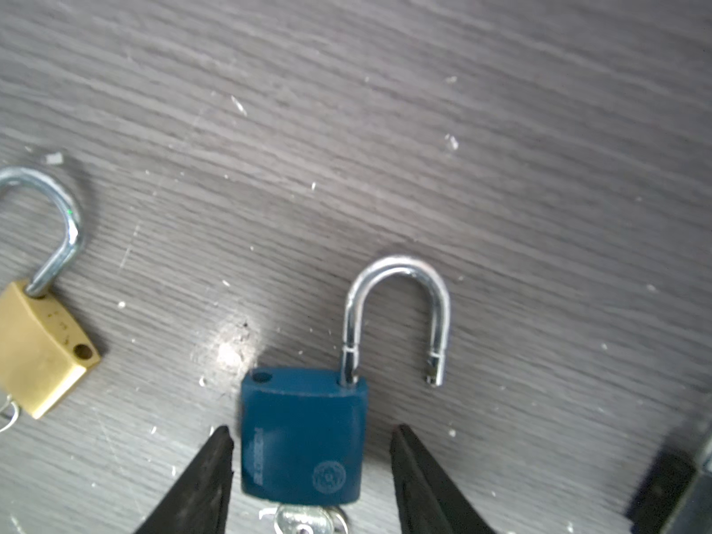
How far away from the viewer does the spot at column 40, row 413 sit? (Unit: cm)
8.3 cm

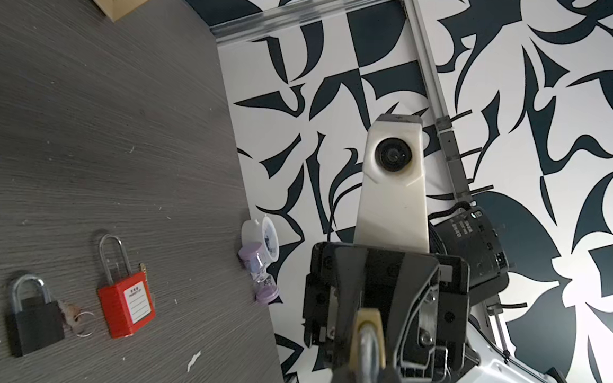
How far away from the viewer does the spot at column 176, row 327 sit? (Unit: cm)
44.8 cm

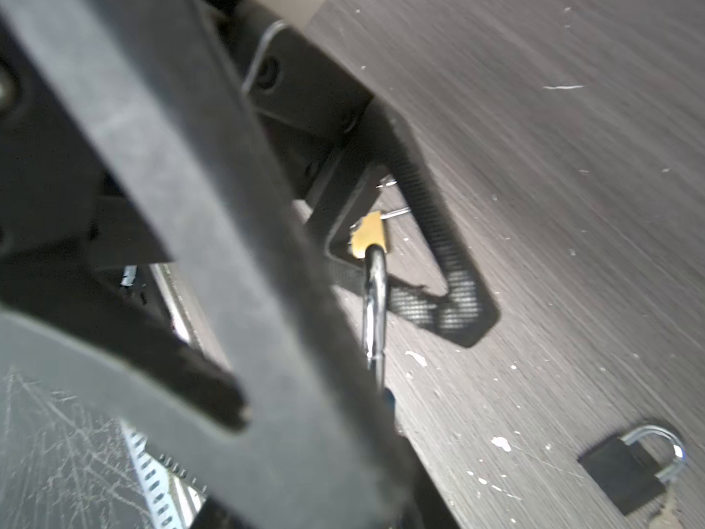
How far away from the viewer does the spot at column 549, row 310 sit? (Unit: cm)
24.2 cm

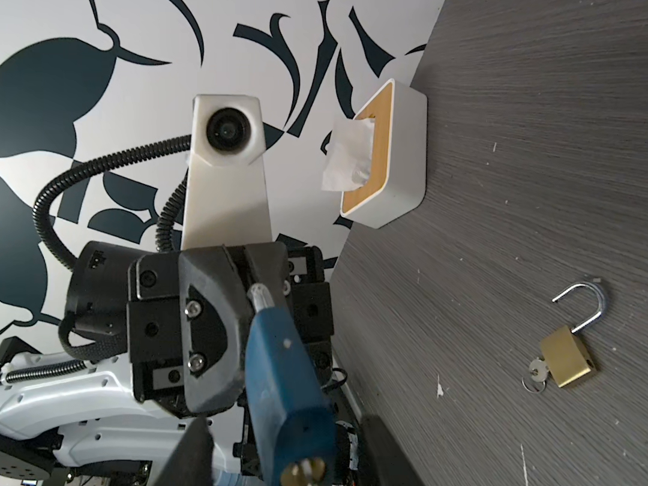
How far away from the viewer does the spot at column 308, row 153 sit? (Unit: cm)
71.8 cm

